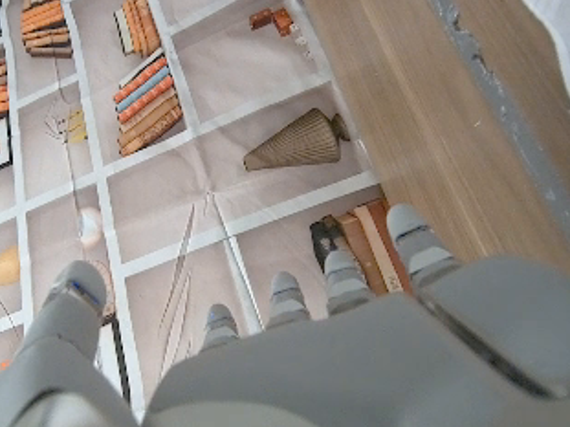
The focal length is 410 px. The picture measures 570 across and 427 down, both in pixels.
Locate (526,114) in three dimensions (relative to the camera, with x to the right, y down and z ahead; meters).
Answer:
(0.118, -0.046, 0.243)

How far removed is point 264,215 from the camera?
522 mm

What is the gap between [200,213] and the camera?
530 millimetres

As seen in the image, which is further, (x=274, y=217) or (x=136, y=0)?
(x=136, y=0)

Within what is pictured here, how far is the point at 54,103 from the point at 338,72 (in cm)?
46.1

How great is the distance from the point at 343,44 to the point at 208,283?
30.3 cm

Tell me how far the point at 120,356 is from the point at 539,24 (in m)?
0.470

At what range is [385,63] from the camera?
39.7cm

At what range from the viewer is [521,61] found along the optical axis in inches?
9.21

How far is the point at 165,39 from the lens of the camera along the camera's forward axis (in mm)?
645

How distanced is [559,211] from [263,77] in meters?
0.429

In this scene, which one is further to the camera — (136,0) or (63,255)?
(136,0)

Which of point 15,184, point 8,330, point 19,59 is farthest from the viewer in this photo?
point 19,59

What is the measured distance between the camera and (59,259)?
525 mm

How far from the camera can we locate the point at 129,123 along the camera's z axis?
1.952 feet

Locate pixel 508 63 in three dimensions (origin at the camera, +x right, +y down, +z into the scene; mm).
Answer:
(110, -71, 244)

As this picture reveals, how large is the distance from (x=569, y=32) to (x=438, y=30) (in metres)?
0.109

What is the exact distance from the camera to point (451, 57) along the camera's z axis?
11.51 inches

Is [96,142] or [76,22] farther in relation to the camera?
[76,22]

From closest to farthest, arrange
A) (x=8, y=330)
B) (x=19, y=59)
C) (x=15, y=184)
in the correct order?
(x=8, y=330) < (x=15, y=184) < (x=19, y=59)

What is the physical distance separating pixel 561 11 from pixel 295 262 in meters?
0.344

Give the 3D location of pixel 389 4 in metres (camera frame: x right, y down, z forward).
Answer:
(0.077, -0.152, 0.354)

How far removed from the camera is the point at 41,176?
580 mm
